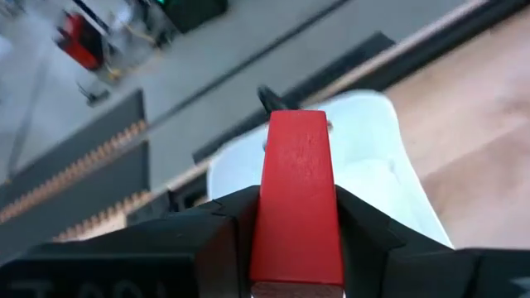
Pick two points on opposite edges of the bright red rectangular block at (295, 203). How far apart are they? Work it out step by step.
True span ≈ 2.6 cm
Edges: (258, 203), (336, 203)
Apparent span = 336 - 258 = 78 px
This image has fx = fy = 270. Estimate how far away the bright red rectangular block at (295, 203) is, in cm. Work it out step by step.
Distance = focal length × true span / apparent span = 270 × 2.6 / 78 = 9.0 cm
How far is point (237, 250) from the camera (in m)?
0.07
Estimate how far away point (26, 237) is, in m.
1.94
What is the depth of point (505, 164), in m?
0.20
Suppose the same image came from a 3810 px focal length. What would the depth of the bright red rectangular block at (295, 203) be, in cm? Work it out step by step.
Distance = focal length × true span / apparent span = 3810 × 2.6 / 78 = 127.0 cm
